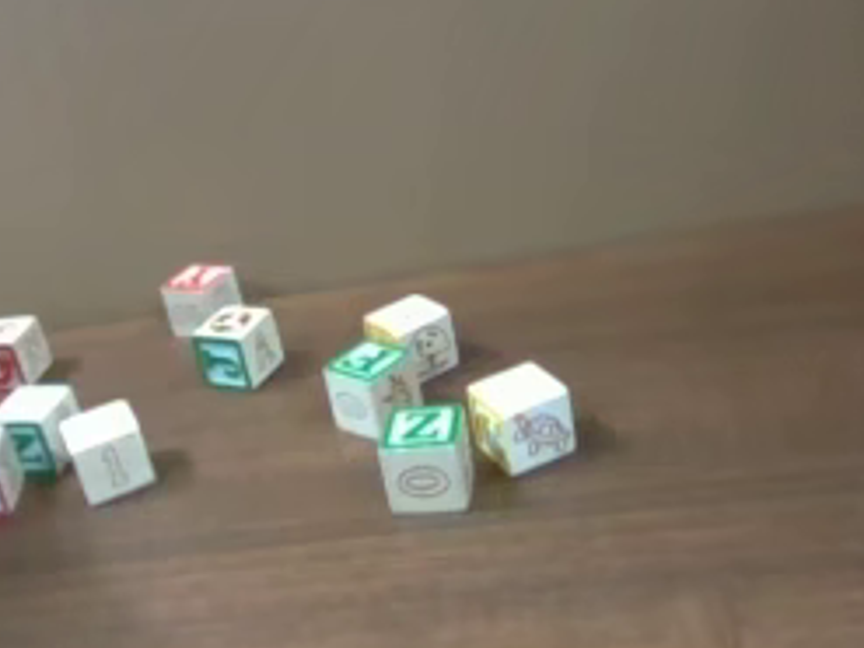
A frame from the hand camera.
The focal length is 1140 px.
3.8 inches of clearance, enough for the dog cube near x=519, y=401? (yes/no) yes
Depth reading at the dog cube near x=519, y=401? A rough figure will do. approx. 17 inches
